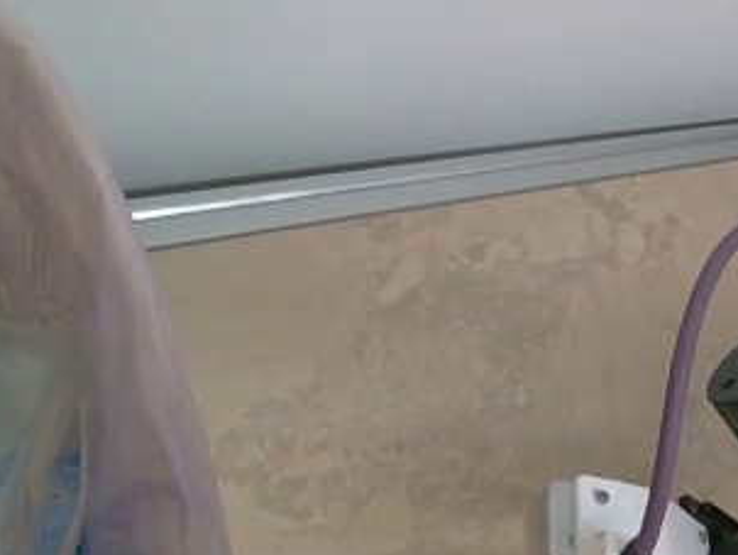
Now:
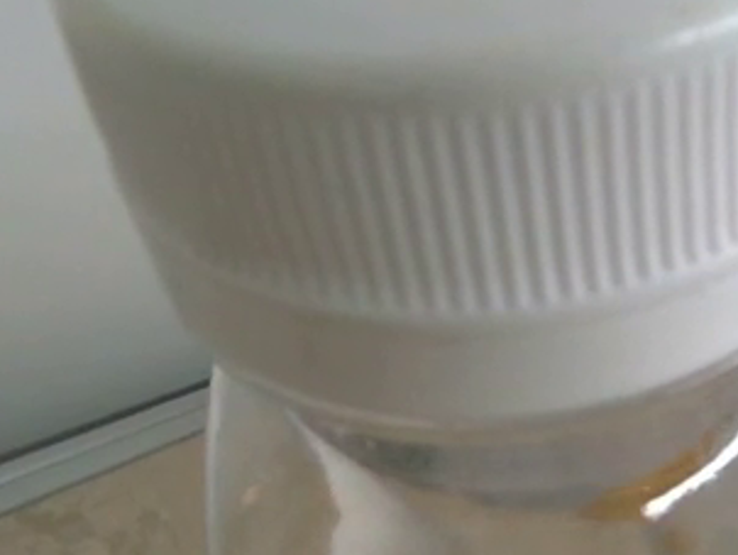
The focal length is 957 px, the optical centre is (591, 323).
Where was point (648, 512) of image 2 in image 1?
out of view
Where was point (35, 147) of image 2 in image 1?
out of view
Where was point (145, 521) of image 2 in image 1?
[670, 223]
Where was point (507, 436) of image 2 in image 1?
out of view
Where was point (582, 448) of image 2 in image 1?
out of view
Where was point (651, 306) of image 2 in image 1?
out of view
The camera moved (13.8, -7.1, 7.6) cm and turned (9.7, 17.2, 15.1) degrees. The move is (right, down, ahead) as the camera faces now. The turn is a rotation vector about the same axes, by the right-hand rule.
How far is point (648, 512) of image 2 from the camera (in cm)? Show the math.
In image 1: out of view, so can't triangulate
Estimated depth ~ 6.3 cm
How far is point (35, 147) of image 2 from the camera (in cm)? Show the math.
In image 1: out of view, so can't triangulate
Estimated depth ~ 59.0 cm
